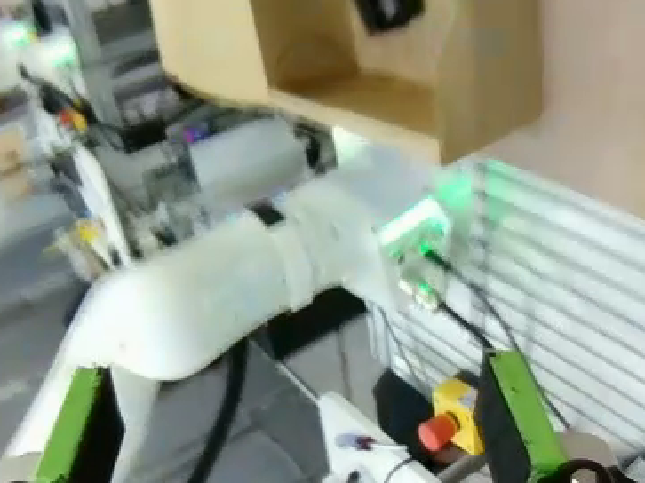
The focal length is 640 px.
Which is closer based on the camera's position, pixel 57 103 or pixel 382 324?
pixel 382 324

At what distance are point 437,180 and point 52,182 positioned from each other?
8.725ft

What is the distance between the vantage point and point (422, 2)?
41.4 cm

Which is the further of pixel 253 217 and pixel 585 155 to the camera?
pixel 253 217

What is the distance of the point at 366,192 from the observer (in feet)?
2.296

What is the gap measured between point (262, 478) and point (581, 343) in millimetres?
3190

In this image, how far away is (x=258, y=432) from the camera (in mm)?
3725

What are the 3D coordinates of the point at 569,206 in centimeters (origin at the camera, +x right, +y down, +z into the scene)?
(22.7, -3.0, 56.5)

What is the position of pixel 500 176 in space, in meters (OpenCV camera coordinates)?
(0.177, -0.063, 0.624)

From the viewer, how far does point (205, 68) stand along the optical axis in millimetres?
532

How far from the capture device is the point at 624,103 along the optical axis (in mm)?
323

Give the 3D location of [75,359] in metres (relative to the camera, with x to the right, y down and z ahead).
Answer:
(-0.239, 0.118, 0.592)

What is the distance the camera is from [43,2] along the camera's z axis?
210.2 cm

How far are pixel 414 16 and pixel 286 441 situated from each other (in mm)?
3440

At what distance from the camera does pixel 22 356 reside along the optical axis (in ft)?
14.075

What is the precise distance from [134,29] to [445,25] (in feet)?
7.266

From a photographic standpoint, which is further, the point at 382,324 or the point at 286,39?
the point at 382,324

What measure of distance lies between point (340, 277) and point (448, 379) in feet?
0.846

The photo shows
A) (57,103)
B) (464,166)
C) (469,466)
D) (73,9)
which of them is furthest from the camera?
(57,103)

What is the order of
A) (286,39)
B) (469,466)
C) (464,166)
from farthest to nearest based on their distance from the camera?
(469,466) > (464,166) > (286,39)

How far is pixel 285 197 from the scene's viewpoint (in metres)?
0.694

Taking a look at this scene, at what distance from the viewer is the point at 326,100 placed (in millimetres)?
438

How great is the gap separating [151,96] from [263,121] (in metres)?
0.474
